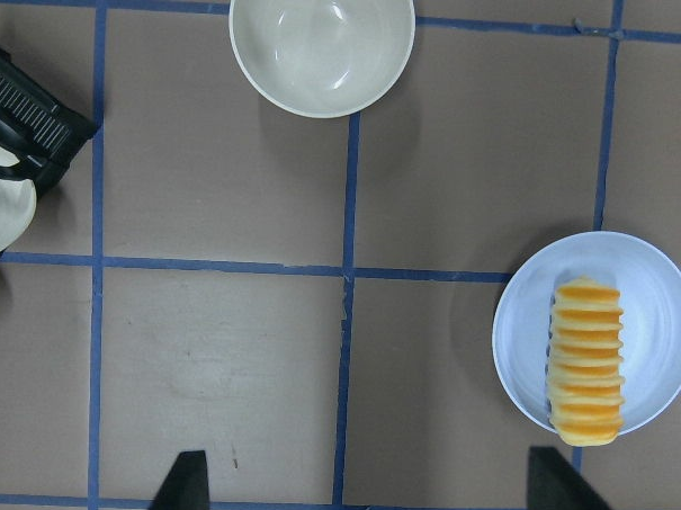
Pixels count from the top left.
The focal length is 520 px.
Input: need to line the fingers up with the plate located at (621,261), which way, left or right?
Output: Right
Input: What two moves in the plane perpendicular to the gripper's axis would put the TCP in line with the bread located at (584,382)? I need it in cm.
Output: Right by 21.9 cm and down by 7.6 cm
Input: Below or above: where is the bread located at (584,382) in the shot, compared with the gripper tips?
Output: Above
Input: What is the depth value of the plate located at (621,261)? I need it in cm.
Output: 50.7 cm
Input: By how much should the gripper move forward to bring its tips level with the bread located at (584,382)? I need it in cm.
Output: 30.3 cm
